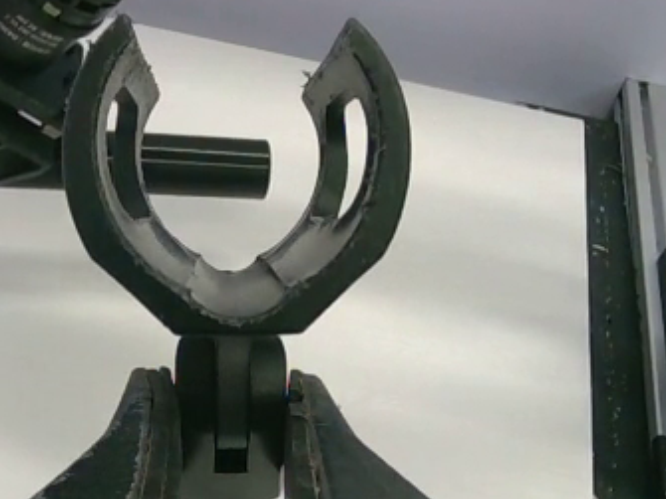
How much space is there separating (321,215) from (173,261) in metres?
0.025

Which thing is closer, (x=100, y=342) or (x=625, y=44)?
(x=100, y=342)

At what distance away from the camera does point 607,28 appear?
70.4 cm

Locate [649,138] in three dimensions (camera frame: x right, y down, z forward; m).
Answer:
(0.262, -0.092, 0.686)

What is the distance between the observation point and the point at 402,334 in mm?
500

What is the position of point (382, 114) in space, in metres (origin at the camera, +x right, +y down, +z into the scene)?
(0.007, -0.020, 0.116)

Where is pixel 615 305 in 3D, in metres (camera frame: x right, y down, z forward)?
(0.194, 0.039, 0.561)

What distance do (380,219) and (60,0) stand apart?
249 mm

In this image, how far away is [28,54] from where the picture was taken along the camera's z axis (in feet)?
1.087

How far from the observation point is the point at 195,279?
0.413ft

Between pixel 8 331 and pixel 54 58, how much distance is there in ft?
0.621

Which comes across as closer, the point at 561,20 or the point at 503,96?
the point at 561,20

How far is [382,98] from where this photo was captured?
4.59 inches

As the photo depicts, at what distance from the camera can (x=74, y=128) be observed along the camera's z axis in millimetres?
110

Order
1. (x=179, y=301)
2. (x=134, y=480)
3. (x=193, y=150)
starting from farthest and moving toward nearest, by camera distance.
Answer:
(x=193, y=150) > (x=179, y=301) > (x=134, y=480)

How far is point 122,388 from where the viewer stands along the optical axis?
441 mm

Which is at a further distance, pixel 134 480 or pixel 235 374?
pixel 235 374

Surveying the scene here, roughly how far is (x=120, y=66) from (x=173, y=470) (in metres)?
0.062

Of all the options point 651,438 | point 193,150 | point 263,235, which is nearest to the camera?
point 193,150

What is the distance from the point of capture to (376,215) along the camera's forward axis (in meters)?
0.115

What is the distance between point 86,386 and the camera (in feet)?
1.433

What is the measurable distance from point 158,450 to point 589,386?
0.438m

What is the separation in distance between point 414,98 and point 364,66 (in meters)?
0.565
